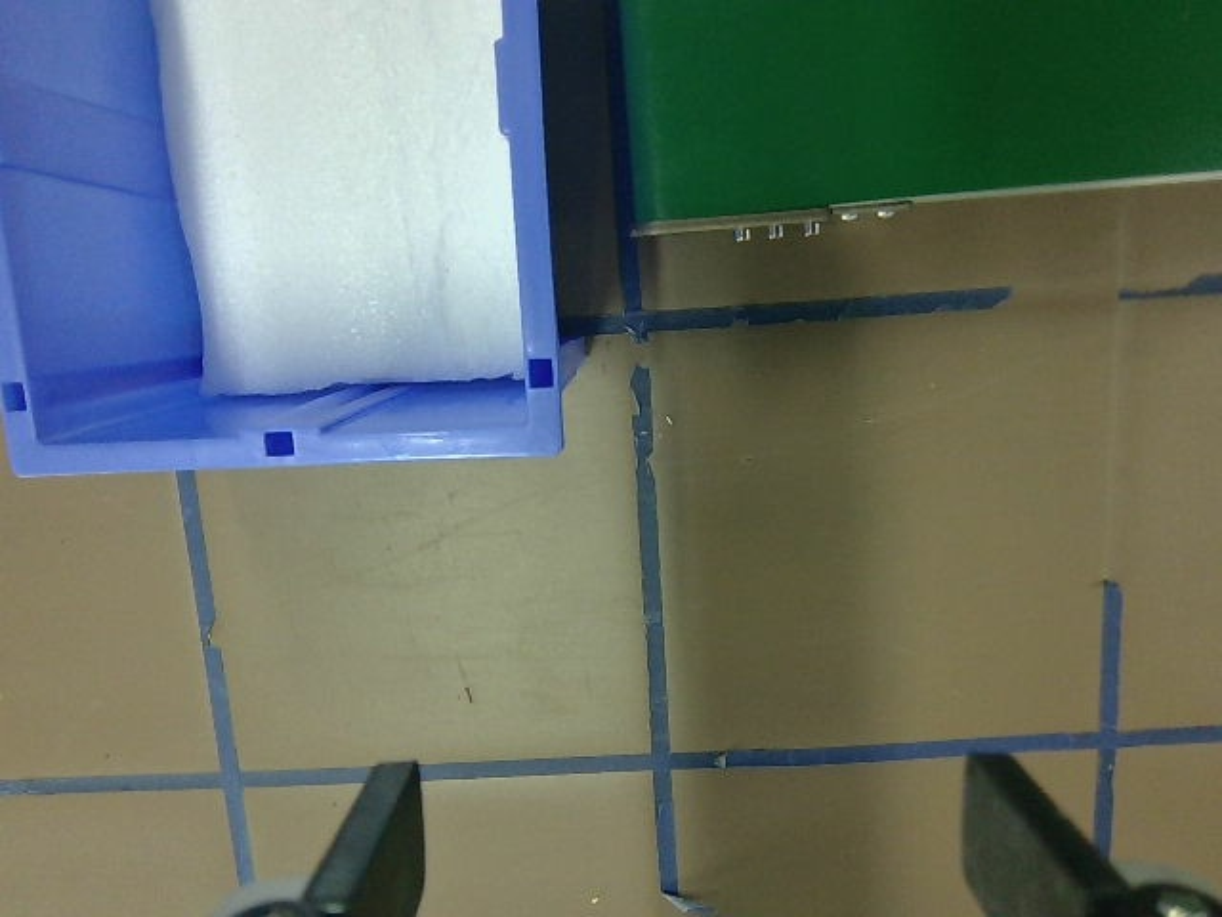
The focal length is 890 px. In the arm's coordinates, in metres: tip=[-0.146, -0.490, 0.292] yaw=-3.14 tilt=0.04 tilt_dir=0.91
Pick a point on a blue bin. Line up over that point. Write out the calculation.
Blue bin: at (100, 304)
Spot straight below the gripper: (657, 490)
Gap right in the picture ≈ -0.223 m
Gap up in the picture ≈ 0.097 m
Picture right, in the arm's axes = (cos(yaw), sin(yaw)) = (cos(-3.14), sin(-3.14)) = (-1.000, -0.002)
Picture up, in the arm's axes = (-sin(yaw), cos(yaw)) = (0.002, -1.000)
Move = gap right · picture right + gap up · picture up = -0.223 · (-1.000, -0.002) + 0.097 · (0.002, -1.000) = (0.223, -0.097) m
Target = tip + move = (-0.146, -0.490) + (0.223, -0.097) = (0.077, -0.587) m
Length of the move = √(0.223² + (-0.097)²) = 0.243 m
Lined up already (within 0.02 m)? 0.243 ≥ 0.02, so no
